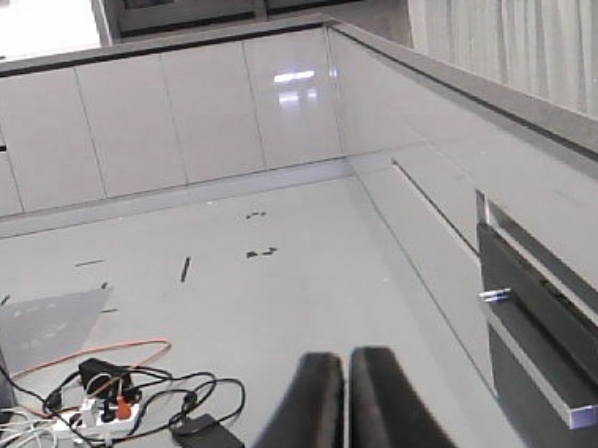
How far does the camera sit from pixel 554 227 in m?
1.078

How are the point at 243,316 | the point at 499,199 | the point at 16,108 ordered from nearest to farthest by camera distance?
the point at 499,199, the point at 243,316, the point at 16,108

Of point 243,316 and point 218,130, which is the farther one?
point 218,130

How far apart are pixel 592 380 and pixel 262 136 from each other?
3038 mm

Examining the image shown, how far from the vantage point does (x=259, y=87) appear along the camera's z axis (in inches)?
150.43

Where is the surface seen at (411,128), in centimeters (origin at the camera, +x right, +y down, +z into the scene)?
(29.0, -24.8, 200.6)

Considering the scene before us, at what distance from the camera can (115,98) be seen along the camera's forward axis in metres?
3.771

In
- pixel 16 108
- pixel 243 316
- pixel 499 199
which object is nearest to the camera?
pixel 499 199

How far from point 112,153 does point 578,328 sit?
312.8cm

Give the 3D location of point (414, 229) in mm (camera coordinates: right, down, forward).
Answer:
(349, 17, 2352)

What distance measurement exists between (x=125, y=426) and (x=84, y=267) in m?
1.656

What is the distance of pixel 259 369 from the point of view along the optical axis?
6.284 feet

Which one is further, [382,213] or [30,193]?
[30,193]

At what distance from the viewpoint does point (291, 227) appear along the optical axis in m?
3.340

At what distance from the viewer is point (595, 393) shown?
97.4 centimetres

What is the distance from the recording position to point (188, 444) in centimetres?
165.7

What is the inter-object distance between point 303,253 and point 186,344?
956 mm

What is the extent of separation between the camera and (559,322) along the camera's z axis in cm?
114.0

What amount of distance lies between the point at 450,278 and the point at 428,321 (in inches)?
5.67

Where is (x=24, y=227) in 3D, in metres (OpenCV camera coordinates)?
(-1.344, 0.018, 3.934)

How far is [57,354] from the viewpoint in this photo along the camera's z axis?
2557 millimetres

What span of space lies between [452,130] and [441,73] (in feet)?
0.406

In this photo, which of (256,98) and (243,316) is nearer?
(243,316)
